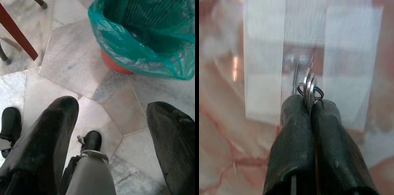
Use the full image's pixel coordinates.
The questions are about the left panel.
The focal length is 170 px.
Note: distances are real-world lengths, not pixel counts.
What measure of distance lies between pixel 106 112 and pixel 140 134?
158 millimetres

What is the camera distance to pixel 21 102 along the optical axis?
64.2 cm

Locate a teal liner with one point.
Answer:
(148,36)

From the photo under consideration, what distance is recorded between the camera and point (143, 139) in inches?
25.51

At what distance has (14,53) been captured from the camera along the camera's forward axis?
0.65m

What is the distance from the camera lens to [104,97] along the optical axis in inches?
25.81

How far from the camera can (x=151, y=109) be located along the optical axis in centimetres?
9.6

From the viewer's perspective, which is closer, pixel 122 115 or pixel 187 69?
pixel 187 69

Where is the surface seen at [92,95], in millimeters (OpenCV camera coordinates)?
(-21, -7, 654)

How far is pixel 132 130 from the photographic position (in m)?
0.65

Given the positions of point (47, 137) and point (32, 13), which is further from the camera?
point (32, 13)

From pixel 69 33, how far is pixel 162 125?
0.67 meters

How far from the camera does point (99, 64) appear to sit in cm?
66.5

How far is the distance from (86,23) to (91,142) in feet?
1.58

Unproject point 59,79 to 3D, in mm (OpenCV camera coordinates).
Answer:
(-155, -74, 654)

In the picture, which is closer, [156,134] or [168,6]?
[156,134]

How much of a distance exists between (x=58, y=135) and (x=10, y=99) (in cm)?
66.7

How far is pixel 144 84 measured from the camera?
0.67 metres
